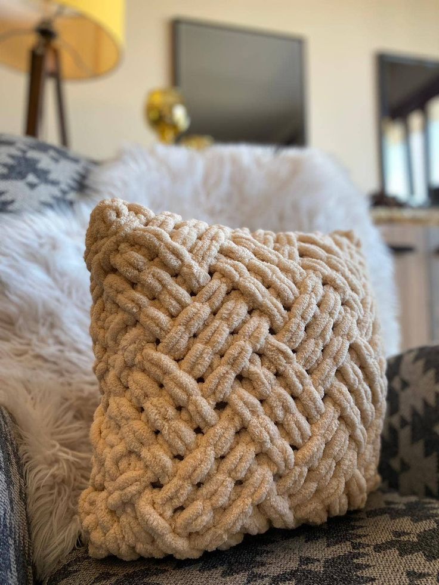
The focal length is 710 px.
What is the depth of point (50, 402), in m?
1.318
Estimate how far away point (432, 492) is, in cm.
139.7
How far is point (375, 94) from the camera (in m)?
3.233
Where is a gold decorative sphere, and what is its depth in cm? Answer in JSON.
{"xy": [167, 114], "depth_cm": 242.8}
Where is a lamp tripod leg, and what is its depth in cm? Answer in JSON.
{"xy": [60, 99], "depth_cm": 225.6}
